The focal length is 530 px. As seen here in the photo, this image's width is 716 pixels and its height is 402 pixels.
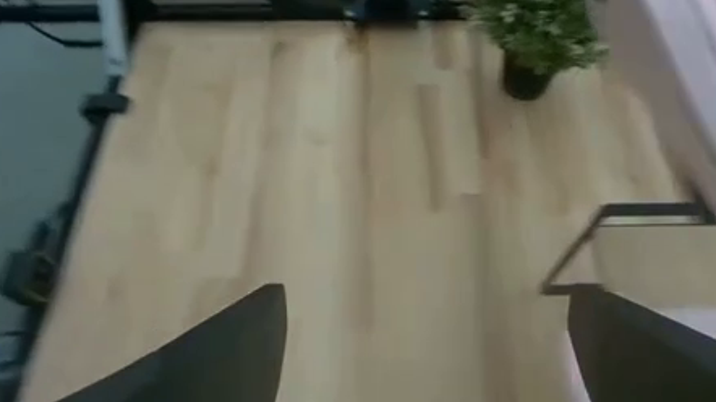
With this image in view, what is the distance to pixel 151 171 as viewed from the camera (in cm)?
65.4

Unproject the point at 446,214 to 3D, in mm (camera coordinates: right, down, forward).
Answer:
(103, 16, 606)

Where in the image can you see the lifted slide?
(715, 94)

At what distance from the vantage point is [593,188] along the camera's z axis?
2.029 feet

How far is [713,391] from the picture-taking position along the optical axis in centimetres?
6.5

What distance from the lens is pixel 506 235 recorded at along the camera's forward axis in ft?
1.930

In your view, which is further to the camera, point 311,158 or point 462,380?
point 311,158

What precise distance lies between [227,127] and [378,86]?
0.206 meters

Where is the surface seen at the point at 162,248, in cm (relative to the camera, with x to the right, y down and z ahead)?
(-21.6, 5.3, 59.5)

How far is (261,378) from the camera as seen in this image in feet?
0.291

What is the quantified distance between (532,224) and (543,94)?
0.682 ft

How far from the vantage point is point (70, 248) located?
59.9cm

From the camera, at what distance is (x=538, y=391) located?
0.494 meters

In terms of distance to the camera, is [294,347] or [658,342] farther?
[294,347]

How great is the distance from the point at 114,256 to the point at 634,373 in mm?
598

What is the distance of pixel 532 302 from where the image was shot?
1.783 ft

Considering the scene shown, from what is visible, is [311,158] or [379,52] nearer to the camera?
[311,158]
